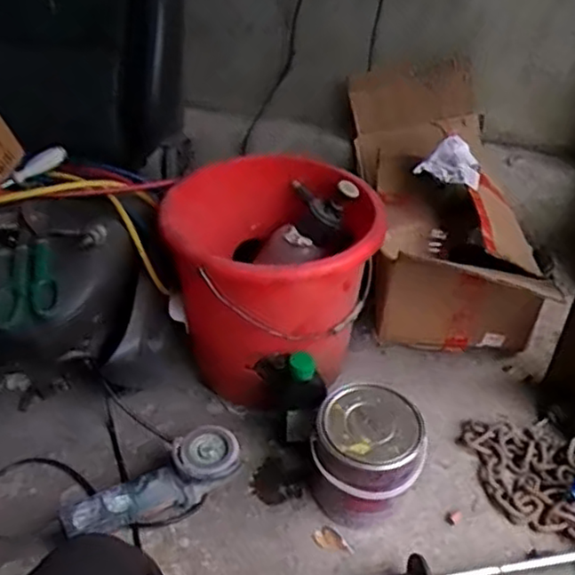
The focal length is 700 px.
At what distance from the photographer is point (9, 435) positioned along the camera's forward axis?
1.263 metres

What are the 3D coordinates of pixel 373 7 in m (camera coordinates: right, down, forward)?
(0.179, -0.580, 1.450)

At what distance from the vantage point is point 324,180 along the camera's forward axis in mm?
1377

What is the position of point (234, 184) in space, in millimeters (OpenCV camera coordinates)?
(-101, -196, 1326)

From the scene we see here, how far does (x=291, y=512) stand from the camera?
115.3 centimetres

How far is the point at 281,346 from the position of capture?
47.44 inches

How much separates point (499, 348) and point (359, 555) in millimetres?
566

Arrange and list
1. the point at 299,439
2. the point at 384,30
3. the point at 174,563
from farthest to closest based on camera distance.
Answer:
the point at 384,30
the point at 299,439
the point at 174,563

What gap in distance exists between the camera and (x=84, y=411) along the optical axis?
1.314 m

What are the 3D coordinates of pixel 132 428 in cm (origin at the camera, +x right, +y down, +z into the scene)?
(-27.9, 25.5, 125.5)

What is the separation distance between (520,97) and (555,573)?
105.3cm

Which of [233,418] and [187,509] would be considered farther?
[233,418]

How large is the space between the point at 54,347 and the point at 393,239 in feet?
2.116

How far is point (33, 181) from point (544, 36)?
1115 mm

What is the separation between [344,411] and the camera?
43.27 inches

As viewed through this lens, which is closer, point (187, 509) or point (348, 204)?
point (187, 509)

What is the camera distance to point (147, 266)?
1317mm

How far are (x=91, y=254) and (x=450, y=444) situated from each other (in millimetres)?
718

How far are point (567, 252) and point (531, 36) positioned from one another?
0.532 meters

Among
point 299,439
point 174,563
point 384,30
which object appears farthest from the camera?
point 384,30

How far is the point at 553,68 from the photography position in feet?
5.196

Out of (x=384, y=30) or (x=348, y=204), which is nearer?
(x=348, y=204)

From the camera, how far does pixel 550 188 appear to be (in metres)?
1.743
